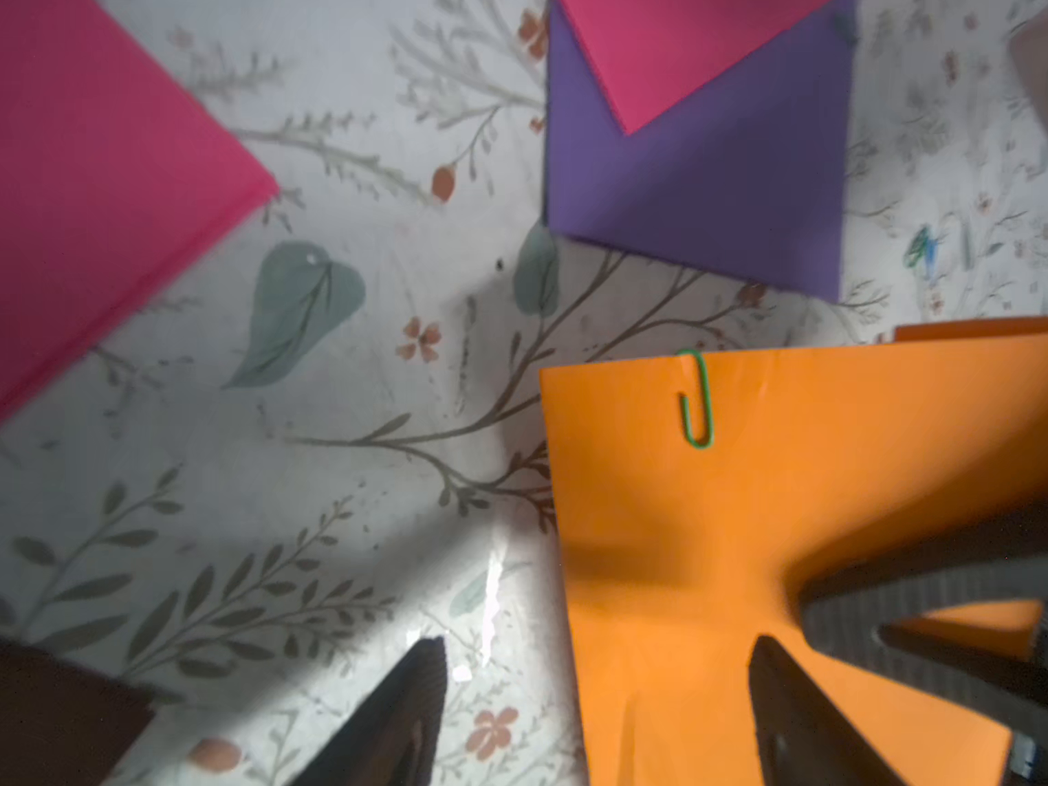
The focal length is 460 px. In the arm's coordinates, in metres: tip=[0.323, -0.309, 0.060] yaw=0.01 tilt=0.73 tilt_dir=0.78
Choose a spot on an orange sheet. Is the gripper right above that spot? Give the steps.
Orange sheet: pixel (756, 522)
Where the gripper would land: (512, 589)
Gap right in the picture ≈ 0.034 m
Gap up in the picture ≈ 0.025 m
Picture right, in the arm's axes = (cos(yaw), sin(yaw)) = (cos(0.01), sin(0.01)) = (1.000, 0.010)
Picture up, in the arm's axes = (-sin(yaw), cos(yaw)) = (-0.010, 1.000)
Move = gap right × picture right + gap up × picture up = 0.034 × (1.000, 0.010) + 0.025 × (-0.010, 1.000) = (0.034, 0.025) m
Goal = tip + move = (0.323, -0.309) + (0.034, 0.025) = (0.357, -0.284) m
Length of the move = √(0.034² + 0.025²) = 0.042 m
Lined up (within 0.02 m)? 0.042 ≥ 0.02, so no
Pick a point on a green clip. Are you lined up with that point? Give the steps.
Green clip: pixel (697, 399)
Where the gripper would land: (512, 589)
Gap right in the picture ≈ 0.018 m
Gap up in the picture ≈ 0.050 m
Picture right, in the arm's axes = (cos(yaw), sin(yaw)) = (cos(0.01), sin(0.01)) = (1.000, 0.010)
Picture up, in the arm's axes = (-sin(yaw), cos(yaw)) = (-0.010, 1.000)
Move = gap right × picture right + gap up × picture up = 0.018 × (1.000, 0.010) + 0.050 × (-0.010, 1.000) = (0.017, 0.050) m
Goal = tip + move = (0.323, -0.309) + (0.017, 0.050) = (0.340, -0.259) m
Length of the move = √(0.017² + 0.050²) = 0.053 m
Lined up (within 0.02 m)? 0.053 ≥ 0.02, so no
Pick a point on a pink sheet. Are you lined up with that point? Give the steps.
Pink sheet: pixel (681, 42)
Where the gripper would land: (512, 589)
Gap right in the picture ≈ 0.058 m
Gap up in the picture ≈ 0.163 m
Picture right, in the arm's axes = (cos(yaw), sin(yaw)) = (cos(0.01), sin(0.01)) = (1.000, 0.010)
Picture up, in the arm's axes = (-sin(yaw), cos(yaw)) = (-0.010, 1.000)
Move = gap right × picture right + gap up × picture up = 0.058 × (1.000, 0.010) + 0.163 × (-0.010, 1.000) = (0.056, 0.164) m
Goal = tip + move = (0.323, -0.309) + (0.056, 0.164) = (0.379, -0.145) m
Length of the move = √(0.056² + 0.164²) = 0.173 m
Lined up (within 0.02 m)? 0.173 ≥ 0.02, so no
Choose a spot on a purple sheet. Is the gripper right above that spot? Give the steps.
Purple sheet: pixel (703, 193)
Where the gripper would land: (512, 589)
Gap right in the picture ≈ 0.070 m
Gap up in the picture ≈ 0.119 m
Picture right, in the arm's axes = (cos(yaw), sin(yaw)) = (cos(0.01), sin(0.01)) = (1.000, 0.010)
Picture up, in the arm's axes = (-sin(yaw), cos(yaw)) = (-0.010, 1.000)
Move = gap right × picture right + gap up × picture up = 0.070 × (1.000, 0.010) + 0.119 × (-0.010, 1.000) = (0.069, 0.120) m
Goal = tip + move = (0.323, -0.309) + (0.069, 0.120) = (0.392, -0.189) m
Length of the move = √(0.069² + 0.120²) = 0.138 m
Lined up (within 0.02 m)? 0.138 ≥ 0.02, so no
